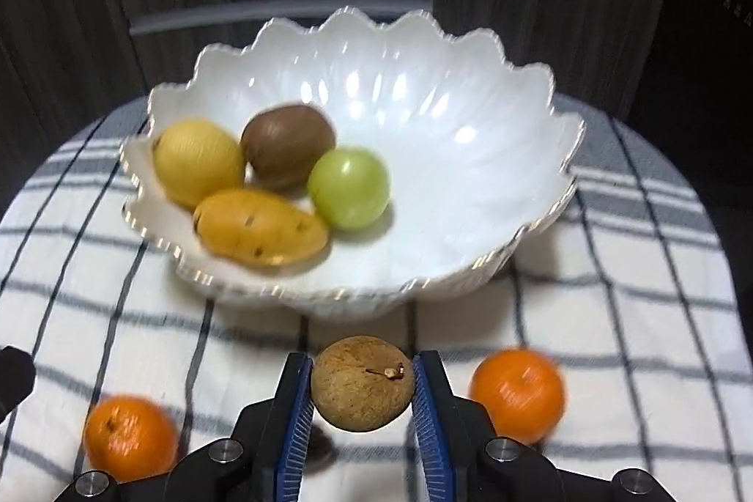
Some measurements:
The vertical direction in the picture that takes the orange fruit located at (519, 385) to the checked cloth located at (625, 292) is up.
Pushing the small brown fruit located at (360, 382) to the orange fruit located at (519, 385) moves it, in depth from the camera, farther
The checked cloth located at (625, 292) is placed, relative to the small brown fruit located at (360, 382), to the right in this shot.
